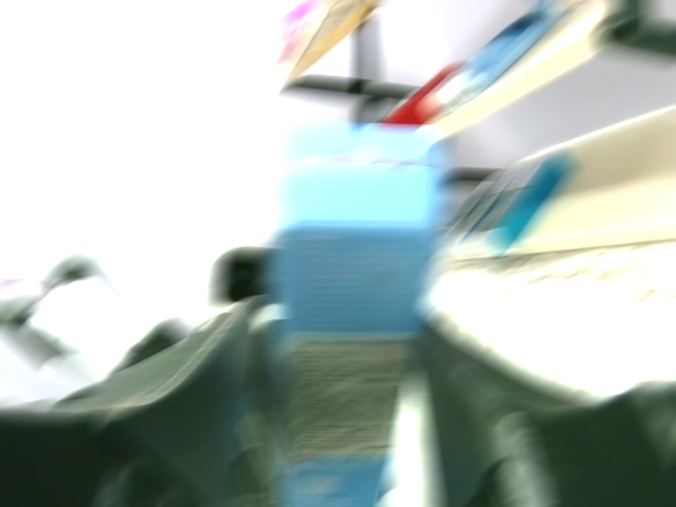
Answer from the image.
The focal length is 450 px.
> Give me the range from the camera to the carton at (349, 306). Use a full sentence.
The z-distance from the camera to the carton at (349, 306) is 113 mm.
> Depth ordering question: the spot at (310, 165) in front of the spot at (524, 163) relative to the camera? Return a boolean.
True
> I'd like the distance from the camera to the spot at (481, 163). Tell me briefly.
The scene depth at the spot at (481, 163) is 966 mm.
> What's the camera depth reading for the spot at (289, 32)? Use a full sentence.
The camera is separated from the spot at (289, 32) by 601 mm.
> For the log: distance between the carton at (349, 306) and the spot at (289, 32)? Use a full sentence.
The actual distance between the carton at (349, 306) and the spot at (289, 32) is close to 583 mm.
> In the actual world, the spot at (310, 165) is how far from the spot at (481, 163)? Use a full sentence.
A straight line from the spot at (310, 165) to the spot at (481, 163) would be 933 mm long.
